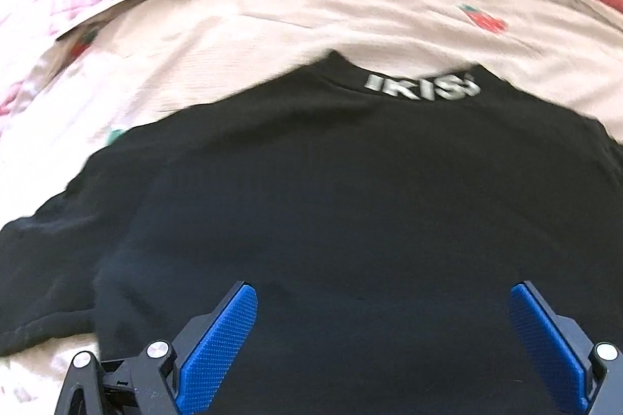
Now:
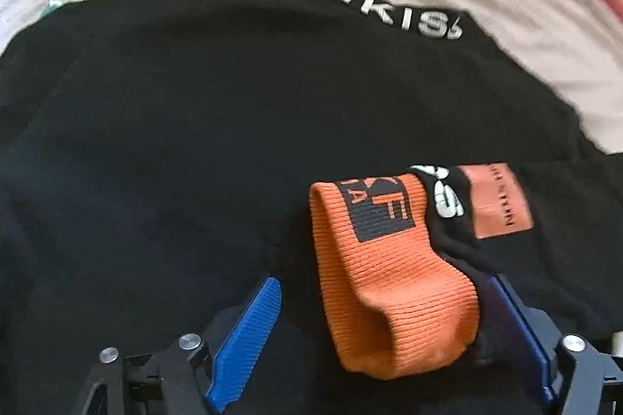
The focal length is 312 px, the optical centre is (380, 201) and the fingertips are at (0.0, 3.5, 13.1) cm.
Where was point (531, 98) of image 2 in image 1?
[553, 123]
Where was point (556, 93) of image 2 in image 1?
[576, 111]
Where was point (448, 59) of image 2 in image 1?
[470, 113]
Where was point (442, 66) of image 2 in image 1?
[466, 121]
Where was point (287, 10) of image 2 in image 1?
[327, 110]
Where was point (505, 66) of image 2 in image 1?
[522, 102]
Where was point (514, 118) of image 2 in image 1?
[540, 148]
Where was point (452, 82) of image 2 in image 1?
[478, 133]
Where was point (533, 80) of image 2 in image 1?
[551, 105]
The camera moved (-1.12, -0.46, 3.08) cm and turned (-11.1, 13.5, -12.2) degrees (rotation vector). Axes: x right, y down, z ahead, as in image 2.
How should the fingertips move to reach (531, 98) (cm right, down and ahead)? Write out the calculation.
Match in image 1: (553, 123)
Lens distortion: too large to triangulate
Depth ≈ 20.5 cm
Right of the camera ≈ 11.3 cm
Down from the camera ≈ -7.7 cm
From the fingertips = (right, down, depth) - fingertips = (11.3, -7.7, 20.5) - (0.0, 3.5, 13.1) = (11.3, -11.2, 7.4) cm
Between the fingers? no
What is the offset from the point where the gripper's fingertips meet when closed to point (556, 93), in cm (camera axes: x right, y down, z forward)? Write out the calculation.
Match in image 1: (576, 111)
Lens distortion: too large to triangulate
Depth ≈ 22.5 cm
Right of the camera ≈ 15.0 cm
Down from the camera ≈ -9.3 cm
From the fingertips = (right, down, depth) - fingertips = (15.0, -9.3, 22.5) - (0.0, 3.5, 13.1) = (15.0, -12.8, 9.4) cm
Between the fingers? no
